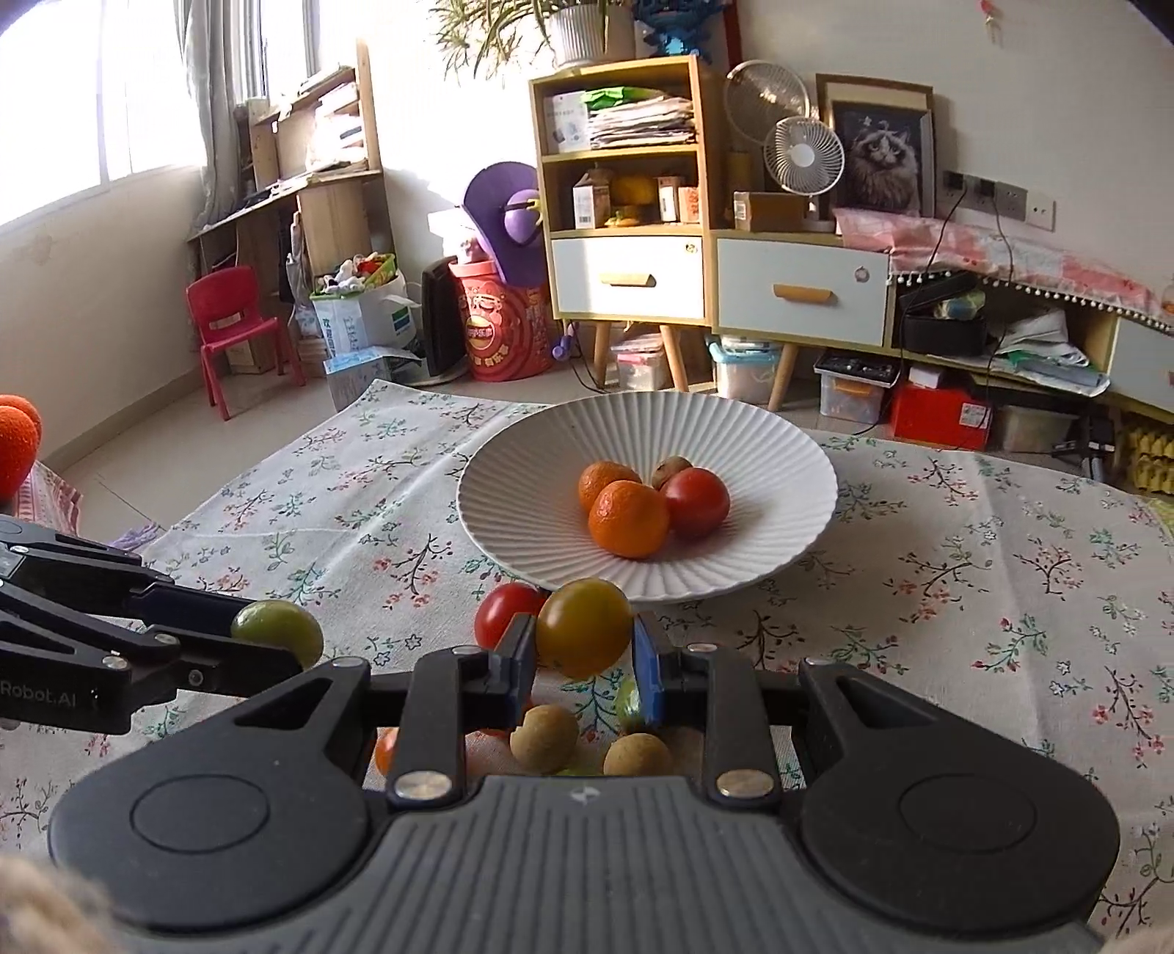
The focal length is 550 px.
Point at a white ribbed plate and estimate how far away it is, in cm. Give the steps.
Position in the image: (519, 511)
Edge pixels: (457, 501), (835, 493)
Apparent span = sqrt((835 - 457)^2 + (501 - 493)^2) = 378 px
True span: about 19.6 cm
Distance from the camera = focal length * true span / apparent span = 550 * 19.6 / 378 = 28.5 cm
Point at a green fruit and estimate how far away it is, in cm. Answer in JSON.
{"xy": [283, 624], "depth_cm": 15.5}
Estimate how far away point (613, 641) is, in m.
0.142
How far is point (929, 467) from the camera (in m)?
0.333
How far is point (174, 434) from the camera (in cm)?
151.1
